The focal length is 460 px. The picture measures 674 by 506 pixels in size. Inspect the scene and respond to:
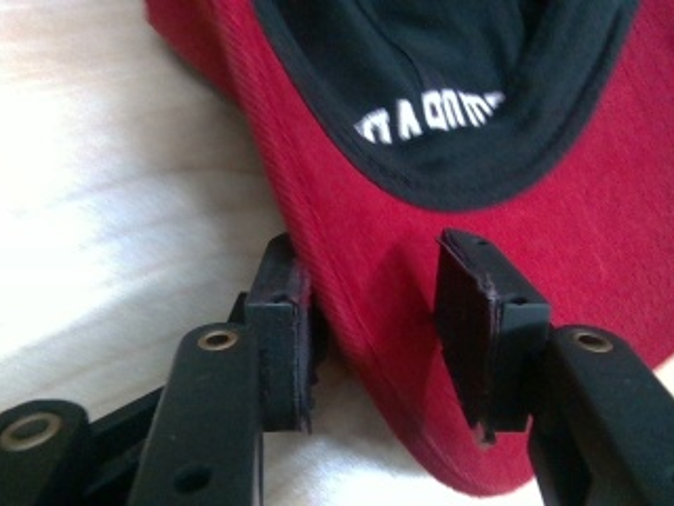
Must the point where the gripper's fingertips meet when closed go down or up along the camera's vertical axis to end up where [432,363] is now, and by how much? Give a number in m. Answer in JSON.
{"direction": "down", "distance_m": 0.021}

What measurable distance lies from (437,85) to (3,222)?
13.7 centimetres

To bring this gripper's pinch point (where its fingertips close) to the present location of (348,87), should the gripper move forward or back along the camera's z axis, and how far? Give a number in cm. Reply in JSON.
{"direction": "forward", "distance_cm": 2.8}

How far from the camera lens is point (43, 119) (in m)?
0.117

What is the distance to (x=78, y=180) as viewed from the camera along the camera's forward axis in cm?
11.5

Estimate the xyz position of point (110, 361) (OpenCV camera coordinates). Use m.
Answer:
(-0.053, 0.025, 0.105)

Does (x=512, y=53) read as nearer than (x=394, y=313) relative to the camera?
No

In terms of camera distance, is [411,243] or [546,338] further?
[411,243]

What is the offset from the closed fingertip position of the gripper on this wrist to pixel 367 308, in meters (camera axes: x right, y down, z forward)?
(-0.003, 0.006, -0.009)

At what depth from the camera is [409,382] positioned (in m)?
0.103

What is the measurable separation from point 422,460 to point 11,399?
0.091m

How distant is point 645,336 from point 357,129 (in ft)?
0.423

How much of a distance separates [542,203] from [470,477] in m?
0.105

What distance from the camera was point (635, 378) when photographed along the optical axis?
63mm

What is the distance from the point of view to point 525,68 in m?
0.181

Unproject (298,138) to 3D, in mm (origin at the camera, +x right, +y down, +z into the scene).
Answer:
(-10, -28, 113)

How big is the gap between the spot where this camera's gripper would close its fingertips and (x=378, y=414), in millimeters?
35

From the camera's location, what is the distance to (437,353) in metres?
0.114

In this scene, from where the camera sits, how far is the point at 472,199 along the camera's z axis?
15.3 centimetres

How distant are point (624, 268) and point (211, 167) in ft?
0.503

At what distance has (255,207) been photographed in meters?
0.129

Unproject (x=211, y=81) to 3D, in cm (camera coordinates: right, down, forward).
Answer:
(-3.7, -5.1, 13.3)

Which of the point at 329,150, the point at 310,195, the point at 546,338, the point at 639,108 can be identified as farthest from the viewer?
the point at 639,108

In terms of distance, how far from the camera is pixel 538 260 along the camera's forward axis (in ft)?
0.519

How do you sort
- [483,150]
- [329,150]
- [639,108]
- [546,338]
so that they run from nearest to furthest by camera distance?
[546,338]
[329,150]
[483,150]
[639,108]

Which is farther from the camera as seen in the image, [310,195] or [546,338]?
[310,195]

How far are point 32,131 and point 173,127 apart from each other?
35 millimetres
